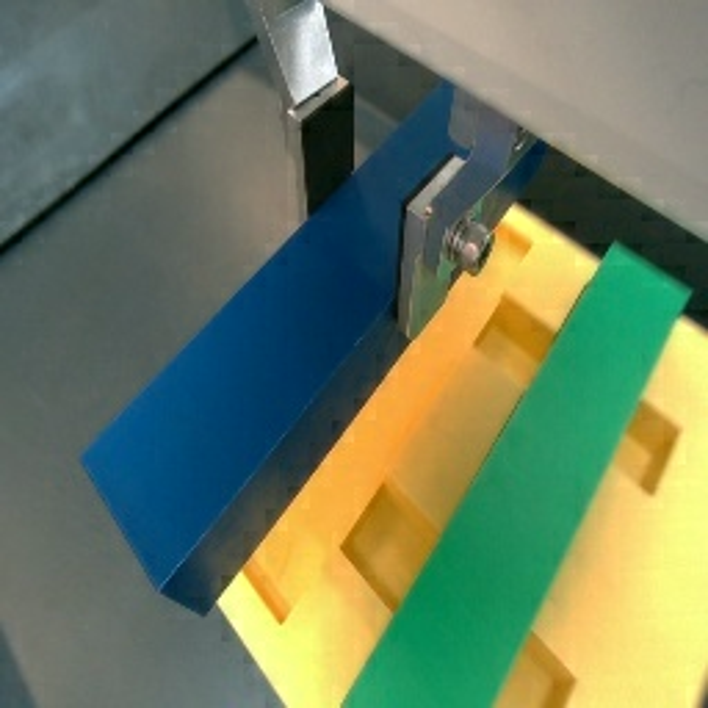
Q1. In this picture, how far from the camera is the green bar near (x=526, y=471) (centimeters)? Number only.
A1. 16.7

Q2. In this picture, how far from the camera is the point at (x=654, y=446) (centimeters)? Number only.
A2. 21.4

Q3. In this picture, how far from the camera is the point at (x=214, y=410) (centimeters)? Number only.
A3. 12.9

